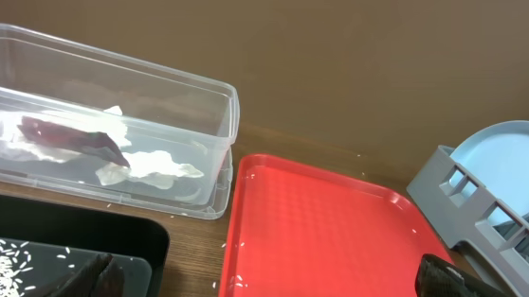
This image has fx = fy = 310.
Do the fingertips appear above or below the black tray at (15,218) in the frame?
The fingertips appear below the black tray at (15,218) in the frame.

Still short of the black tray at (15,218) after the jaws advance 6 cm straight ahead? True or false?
True

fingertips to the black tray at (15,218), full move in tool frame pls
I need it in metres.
Move the gripper 0.212 m to the left, 0.083 m down and 0.136 m forward.

